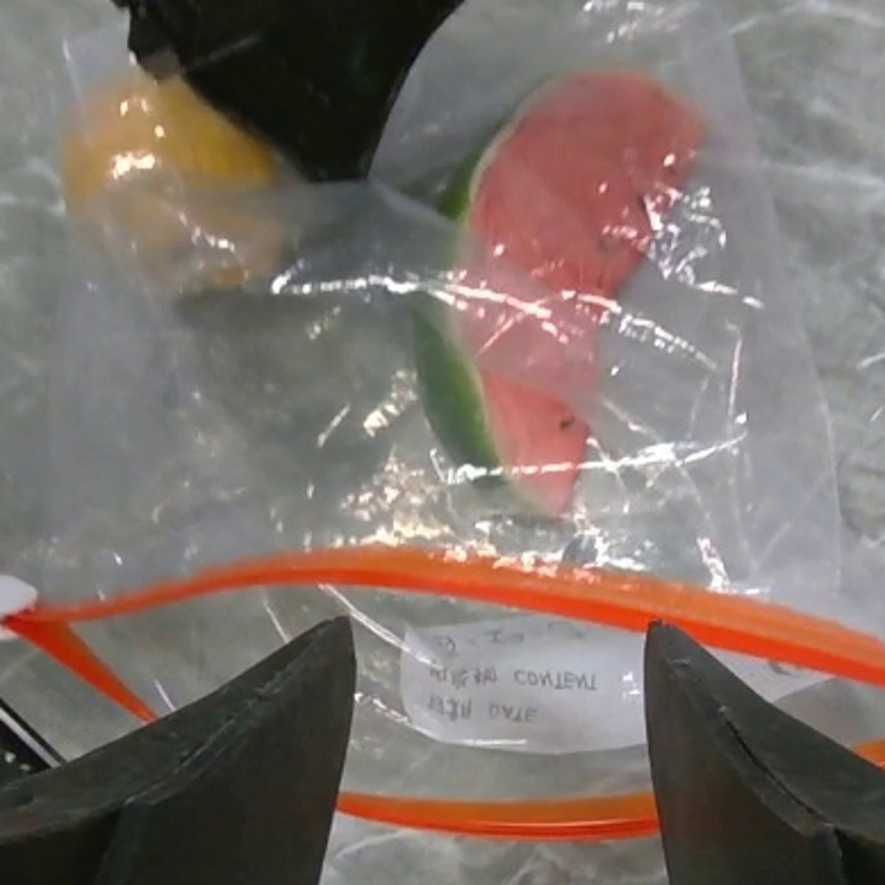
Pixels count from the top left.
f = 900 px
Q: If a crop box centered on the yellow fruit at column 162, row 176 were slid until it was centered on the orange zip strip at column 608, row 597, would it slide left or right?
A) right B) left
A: A
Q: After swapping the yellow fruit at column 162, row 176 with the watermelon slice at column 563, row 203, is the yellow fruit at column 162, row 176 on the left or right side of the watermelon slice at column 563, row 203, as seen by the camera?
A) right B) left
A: A
